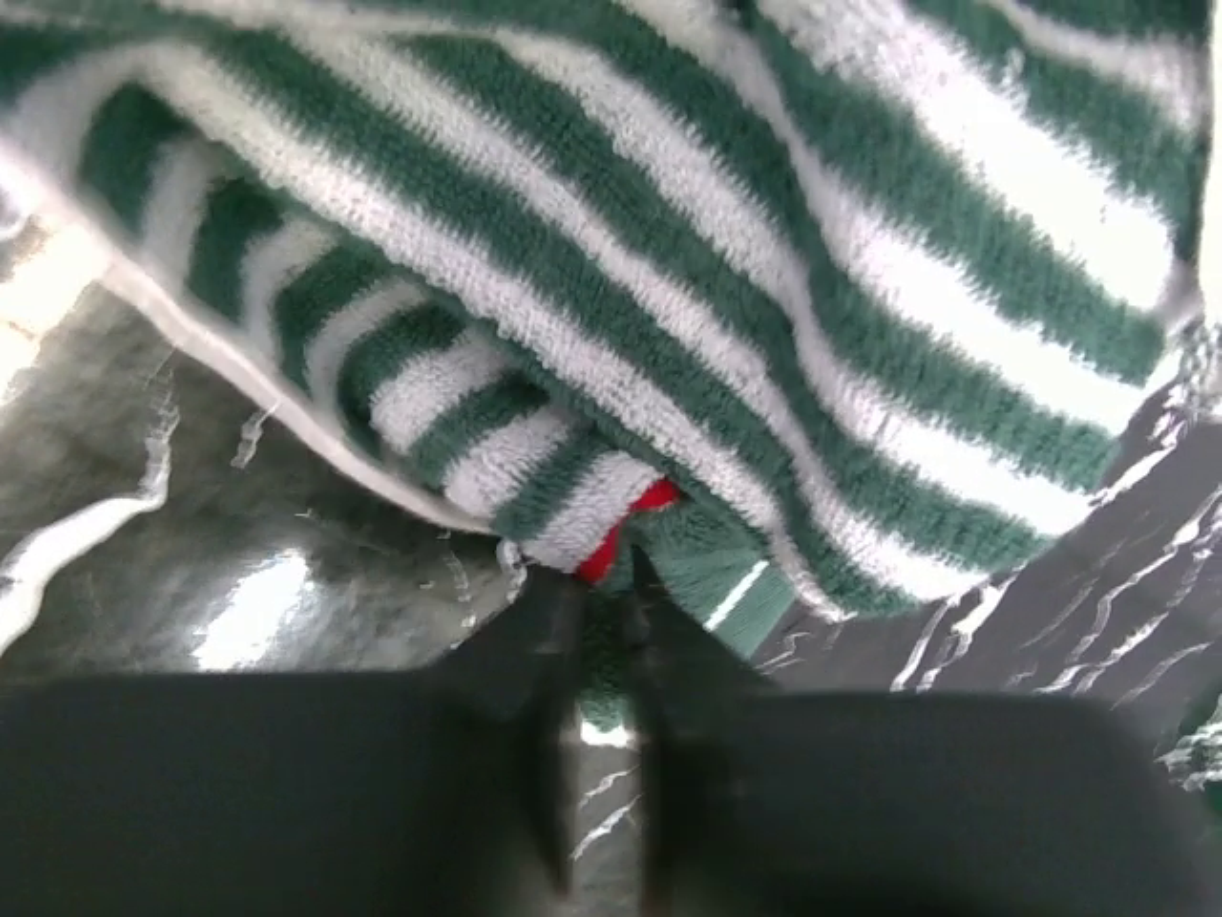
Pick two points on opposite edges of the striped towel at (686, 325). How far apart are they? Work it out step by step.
Actual size ≈ 12.5 cm
Opposite edges: (201, 325), (1175, 325)
Apparent size = 1175 - 201 = 974 px
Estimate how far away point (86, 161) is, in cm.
9.5
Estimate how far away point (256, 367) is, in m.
0.111
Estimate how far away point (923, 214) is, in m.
0.076
